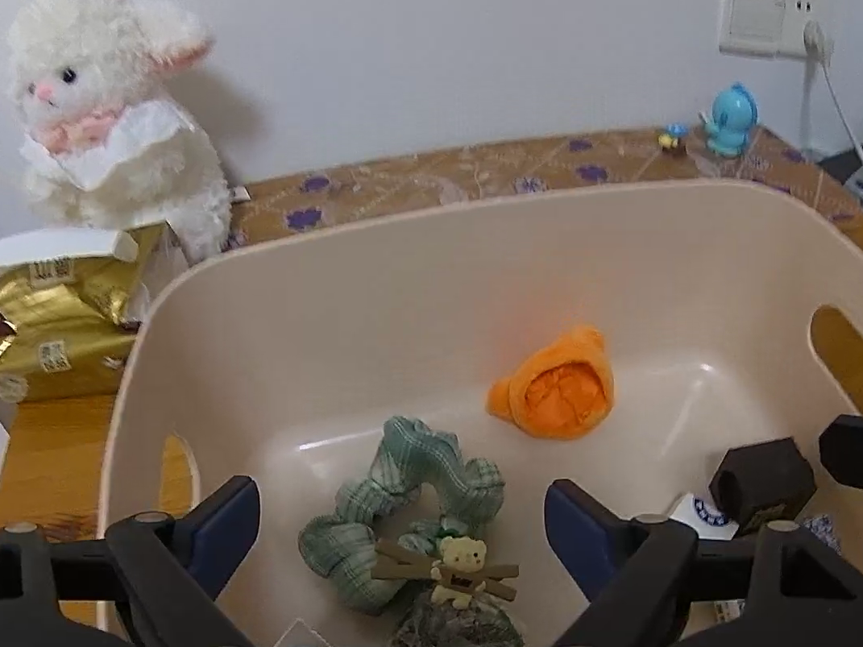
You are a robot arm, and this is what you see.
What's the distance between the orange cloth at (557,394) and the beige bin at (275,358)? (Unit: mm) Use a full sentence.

The distance of the orange cloth at (557,394) from the beige bin at (275,358) is about 138 mm.

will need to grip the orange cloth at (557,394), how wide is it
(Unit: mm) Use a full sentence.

The true width of the orange cloth at (557,394) is 54 mm.

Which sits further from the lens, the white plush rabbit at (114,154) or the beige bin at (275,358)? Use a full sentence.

Checking the beige bin at (275,358) against the white plush rabbit at (114,154), the farther from the camera turns out to be the white plush rabbit.

